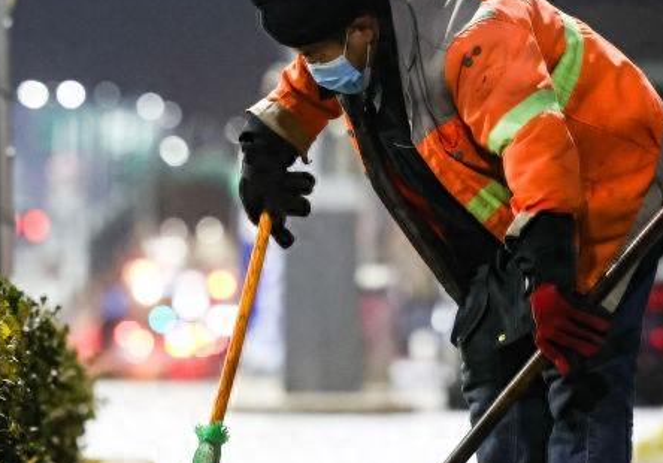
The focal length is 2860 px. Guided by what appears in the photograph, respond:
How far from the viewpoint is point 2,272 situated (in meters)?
12.6

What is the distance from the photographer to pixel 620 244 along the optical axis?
7122mm

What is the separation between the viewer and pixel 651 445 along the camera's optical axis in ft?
47.7

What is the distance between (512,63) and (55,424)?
9.80ft

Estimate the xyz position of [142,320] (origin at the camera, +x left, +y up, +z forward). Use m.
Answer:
(2.51, -1.18, 37.95)

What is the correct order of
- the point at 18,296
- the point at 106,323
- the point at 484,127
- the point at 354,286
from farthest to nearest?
the point at 106,323 > the point at 354,286 > the point at 18,296 > the point at 484,127

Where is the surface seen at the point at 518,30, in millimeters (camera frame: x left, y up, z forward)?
(-448, 481, 6852)

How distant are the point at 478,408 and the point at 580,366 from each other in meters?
0.43

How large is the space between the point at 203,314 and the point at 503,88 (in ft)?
109

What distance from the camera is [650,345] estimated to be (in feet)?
71.8

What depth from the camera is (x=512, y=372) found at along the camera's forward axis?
23.9ft

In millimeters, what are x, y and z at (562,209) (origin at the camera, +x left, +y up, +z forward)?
(-542, 51, 6721)

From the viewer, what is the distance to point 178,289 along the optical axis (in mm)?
40676

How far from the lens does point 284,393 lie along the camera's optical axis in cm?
2211

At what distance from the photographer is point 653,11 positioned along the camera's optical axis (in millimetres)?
72688

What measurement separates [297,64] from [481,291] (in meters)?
0.81

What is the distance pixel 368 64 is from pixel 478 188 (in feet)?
1.36

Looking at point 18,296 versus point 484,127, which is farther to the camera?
point 18,296

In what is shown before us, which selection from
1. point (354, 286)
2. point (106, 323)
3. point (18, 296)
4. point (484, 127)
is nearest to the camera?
point (484, 127)

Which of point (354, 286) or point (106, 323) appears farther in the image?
point (106, 323)

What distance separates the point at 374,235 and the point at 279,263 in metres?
36.5

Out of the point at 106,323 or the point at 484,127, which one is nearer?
the point at 484,127

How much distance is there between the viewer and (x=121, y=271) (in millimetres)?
44813
